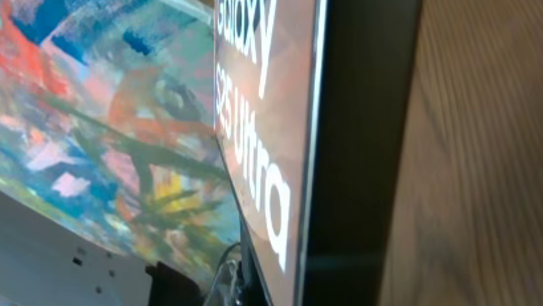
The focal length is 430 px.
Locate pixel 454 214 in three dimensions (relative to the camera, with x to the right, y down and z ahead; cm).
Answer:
(13.3, 4.5, 32.3)

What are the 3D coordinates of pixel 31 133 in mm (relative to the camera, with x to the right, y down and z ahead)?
(-640, -51, 1106)

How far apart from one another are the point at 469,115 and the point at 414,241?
109 millimetres

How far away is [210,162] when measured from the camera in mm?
1124

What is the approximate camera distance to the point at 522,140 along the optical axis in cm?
29.7

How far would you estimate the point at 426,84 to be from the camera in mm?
413

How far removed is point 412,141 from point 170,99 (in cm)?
68.5

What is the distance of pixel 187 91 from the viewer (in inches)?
37.39

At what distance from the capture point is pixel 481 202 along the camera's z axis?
0.307m

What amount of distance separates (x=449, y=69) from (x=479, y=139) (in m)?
0.091

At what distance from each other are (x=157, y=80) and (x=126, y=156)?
0.297 metres

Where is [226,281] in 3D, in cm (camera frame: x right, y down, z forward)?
(-0.9, 2.5, 8.6)

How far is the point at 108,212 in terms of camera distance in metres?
1.349

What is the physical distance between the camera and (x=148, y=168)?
117.1cm

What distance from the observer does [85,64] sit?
3.023 ft

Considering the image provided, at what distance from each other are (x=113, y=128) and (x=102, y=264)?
778mm

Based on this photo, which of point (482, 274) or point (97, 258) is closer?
point (482, 274)

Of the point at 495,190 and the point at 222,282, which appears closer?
the point at 222,282

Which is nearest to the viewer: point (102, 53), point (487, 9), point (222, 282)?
point (222, 282)

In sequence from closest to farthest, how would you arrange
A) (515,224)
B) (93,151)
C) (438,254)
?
(515,224) < (438,254) < (93,151)

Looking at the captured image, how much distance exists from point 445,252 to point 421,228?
0.109 ft

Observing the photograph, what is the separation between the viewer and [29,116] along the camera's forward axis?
41.50 inches

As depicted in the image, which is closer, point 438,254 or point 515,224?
point 515,224
